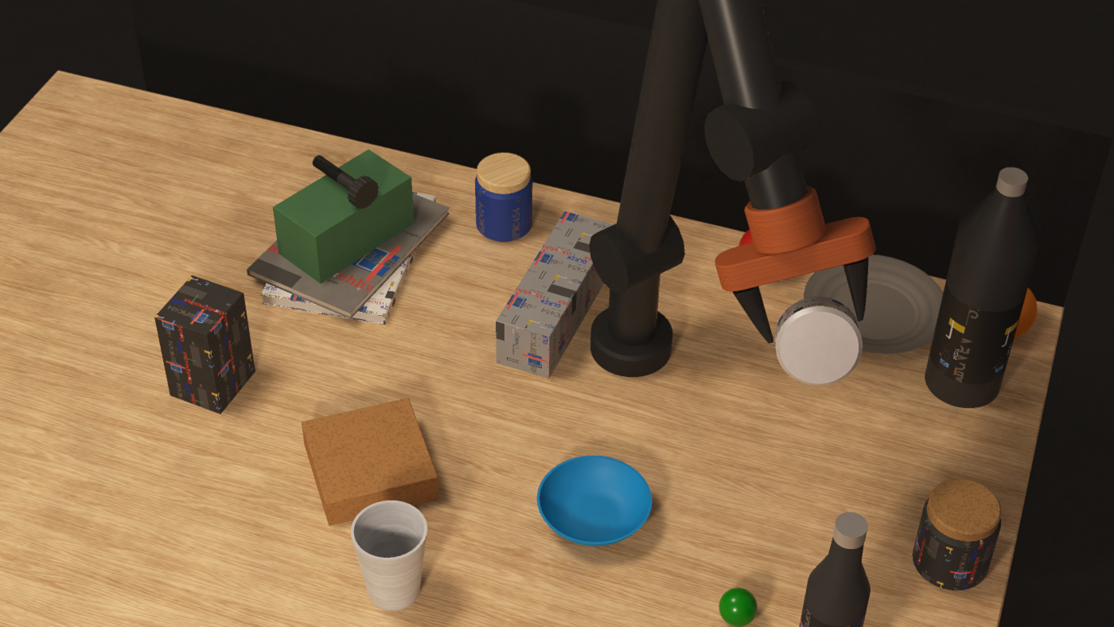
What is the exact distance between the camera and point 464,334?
2.13 metres

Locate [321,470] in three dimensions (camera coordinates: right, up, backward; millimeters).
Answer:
(-254, -170, -1925)

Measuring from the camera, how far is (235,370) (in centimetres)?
203.5

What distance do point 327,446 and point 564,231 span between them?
1.369 feet

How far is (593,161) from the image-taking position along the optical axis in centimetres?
257.5

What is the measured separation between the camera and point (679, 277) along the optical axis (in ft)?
7.25

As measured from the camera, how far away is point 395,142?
2.68 metres

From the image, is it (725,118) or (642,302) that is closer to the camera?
(725,118)

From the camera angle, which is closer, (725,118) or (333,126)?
(725,118)

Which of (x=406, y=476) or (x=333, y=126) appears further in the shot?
(x=333, y=126)

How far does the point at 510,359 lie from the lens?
208.4 centimetres

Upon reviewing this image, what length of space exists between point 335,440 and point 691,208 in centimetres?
80.9

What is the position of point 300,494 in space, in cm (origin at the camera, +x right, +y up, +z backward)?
(-28.1, -19.8, -195.0)

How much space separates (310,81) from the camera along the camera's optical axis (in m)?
2.65

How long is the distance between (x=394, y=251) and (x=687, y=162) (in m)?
0.52

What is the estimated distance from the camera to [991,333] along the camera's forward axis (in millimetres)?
1973

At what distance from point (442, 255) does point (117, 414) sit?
45.2cm

